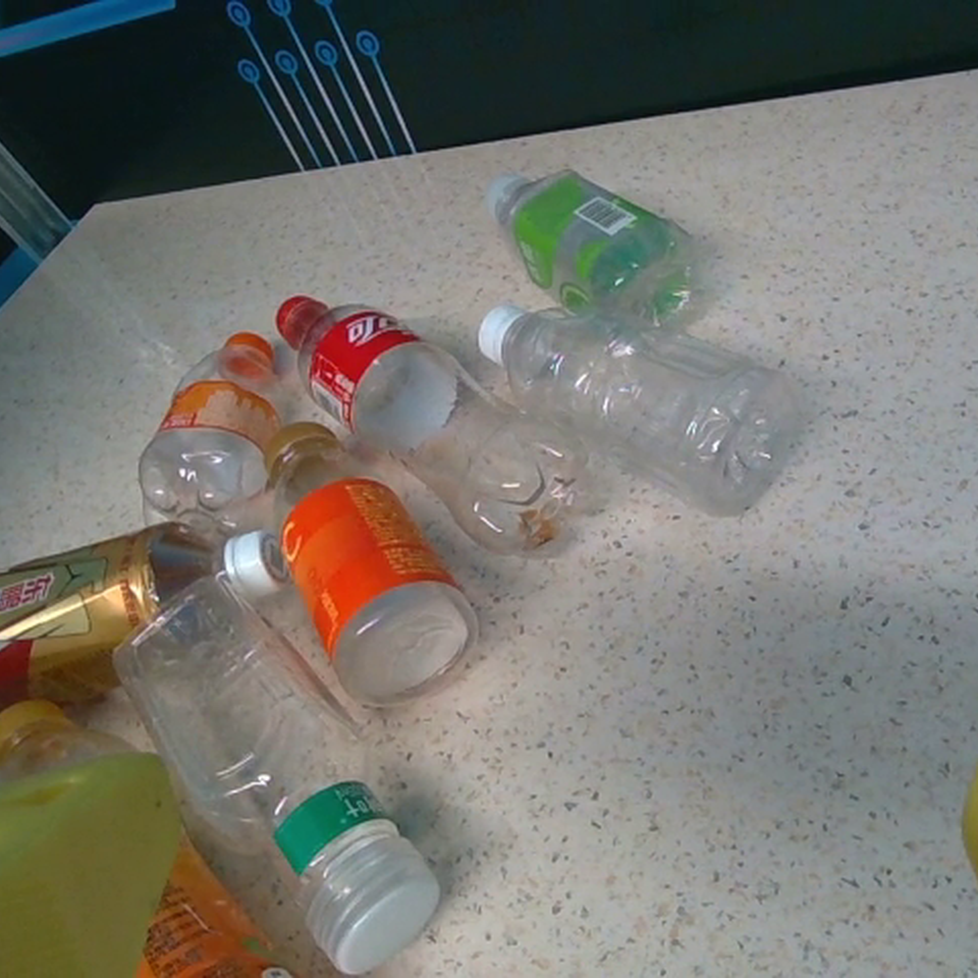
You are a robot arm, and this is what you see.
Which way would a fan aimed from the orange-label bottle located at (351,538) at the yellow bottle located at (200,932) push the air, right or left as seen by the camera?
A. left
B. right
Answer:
A
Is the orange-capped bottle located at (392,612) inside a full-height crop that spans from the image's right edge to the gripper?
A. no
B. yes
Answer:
A
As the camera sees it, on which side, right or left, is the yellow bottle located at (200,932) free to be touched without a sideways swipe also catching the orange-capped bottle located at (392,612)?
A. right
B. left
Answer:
B
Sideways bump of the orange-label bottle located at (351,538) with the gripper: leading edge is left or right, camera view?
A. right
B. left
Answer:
B
